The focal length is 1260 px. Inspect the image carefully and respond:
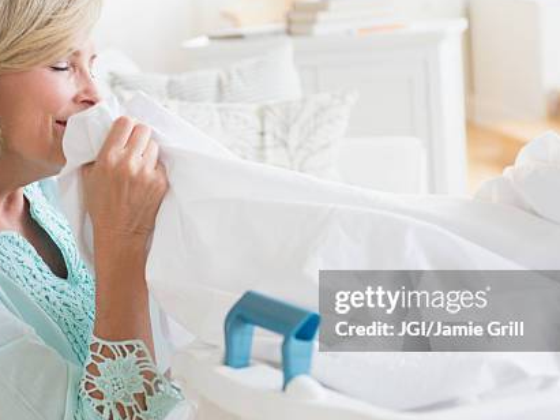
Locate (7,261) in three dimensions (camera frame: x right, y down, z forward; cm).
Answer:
(-34, 6, 155)

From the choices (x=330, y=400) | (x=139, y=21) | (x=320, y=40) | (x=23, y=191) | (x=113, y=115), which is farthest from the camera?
(x=139, y=21)

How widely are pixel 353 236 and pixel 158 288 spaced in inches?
8.4

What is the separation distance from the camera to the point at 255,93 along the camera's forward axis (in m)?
3.08

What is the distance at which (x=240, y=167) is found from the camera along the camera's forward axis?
4.05ft

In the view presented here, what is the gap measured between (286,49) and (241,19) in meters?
1.94

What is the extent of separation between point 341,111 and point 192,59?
1215 millimetres

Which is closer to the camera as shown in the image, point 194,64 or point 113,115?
point 113,115

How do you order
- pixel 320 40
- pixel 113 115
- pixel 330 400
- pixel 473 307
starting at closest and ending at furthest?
pixel 330 400
pixel 473 307
pixel 113 115
pixel 320 40

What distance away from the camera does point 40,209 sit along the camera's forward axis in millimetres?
1778

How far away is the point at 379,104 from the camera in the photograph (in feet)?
13.0

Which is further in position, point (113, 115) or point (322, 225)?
point (113, 115)

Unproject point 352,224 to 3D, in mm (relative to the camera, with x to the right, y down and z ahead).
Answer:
(62, 12, 1093)

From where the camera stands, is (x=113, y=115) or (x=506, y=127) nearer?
(x=113, y=115)

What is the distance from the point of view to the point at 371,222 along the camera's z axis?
1090 millimetres

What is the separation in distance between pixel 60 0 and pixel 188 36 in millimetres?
4597

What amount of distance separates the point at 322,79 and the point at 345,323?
295 cm

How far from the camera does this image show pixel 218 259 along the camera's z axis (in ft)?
3.80

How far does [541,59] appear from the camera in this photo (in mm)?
6000

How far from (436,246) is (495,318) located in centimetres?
8

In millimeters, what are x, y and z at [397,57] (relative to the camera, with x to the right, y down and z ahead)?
(362, -470, 3918)

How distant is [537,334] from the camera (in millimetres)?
1094

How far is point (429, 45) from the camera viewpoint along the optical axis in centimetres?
389
